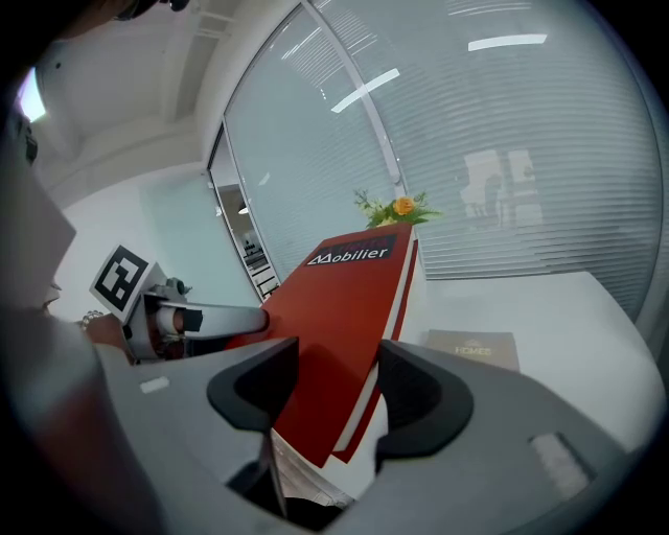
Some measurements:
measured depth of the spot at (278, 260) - 1193 mm.
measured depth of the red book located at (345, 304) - 131 mm.
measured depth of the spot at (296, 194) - 797 mm.
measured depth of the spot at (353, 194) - 606 mm.
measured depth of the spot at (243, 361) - 65 mm.
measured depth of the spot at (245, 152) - 940 mm.
